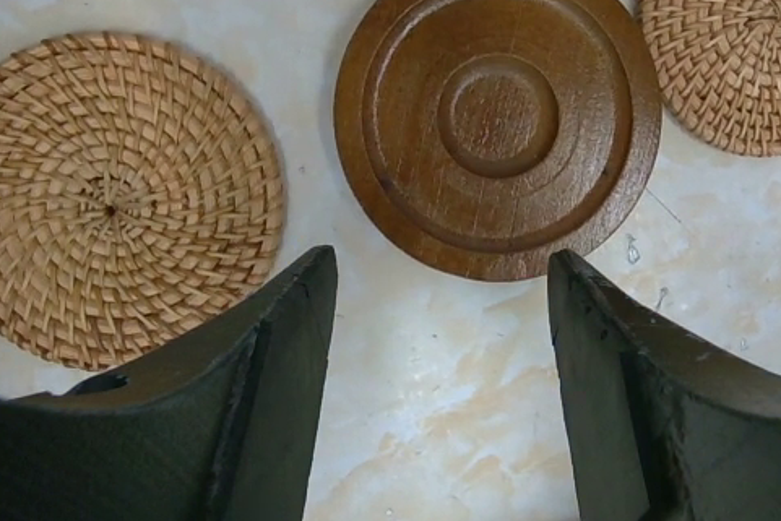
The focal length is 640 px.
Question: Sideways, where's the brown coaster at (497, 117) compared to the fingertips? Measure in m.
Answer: Just about 0.018 m right.

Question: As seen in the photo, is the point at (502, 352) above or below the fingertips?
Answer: In the photo, the point at (502, 352) is below the fingertips.

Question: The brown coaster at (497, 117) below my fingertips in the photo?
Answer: No.

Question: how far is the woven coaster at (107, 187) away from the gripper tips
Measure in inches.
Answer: 4.6 in away.

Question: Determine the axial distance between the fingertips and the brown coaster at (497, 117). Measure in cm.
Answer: 7.2 cm more.

